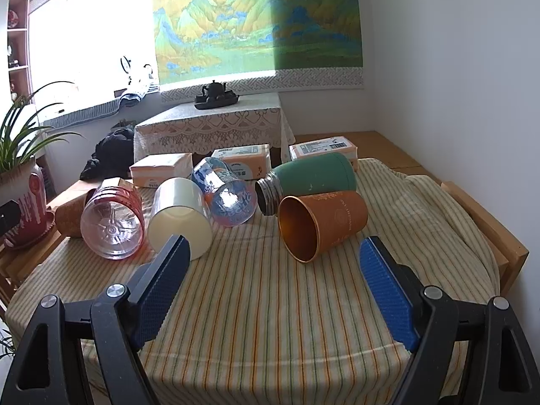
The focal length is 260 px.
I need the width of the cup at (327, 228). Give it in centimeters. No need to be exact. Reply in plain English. A grasp on the cup at (327, 228) requires a jaw opening of about 6 centimeters.
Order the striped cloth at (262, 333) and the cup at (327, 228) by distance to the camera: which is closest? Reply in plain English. Between the striped cloth at (262, 333) and the cup at (327, 228), the one more in the foreground is the striped cloth.
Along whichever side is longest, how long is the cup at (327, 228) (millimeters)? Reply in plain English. In the real world, the longest dimension of the cup at (327, 228) is about 100 millimeters.
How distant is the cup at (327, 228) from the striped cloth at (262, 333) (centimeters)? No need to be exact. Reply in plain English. The 3D distance between the striped cloth at (262, 333) and the cup at (327, 228) comes to 11 centimeters.
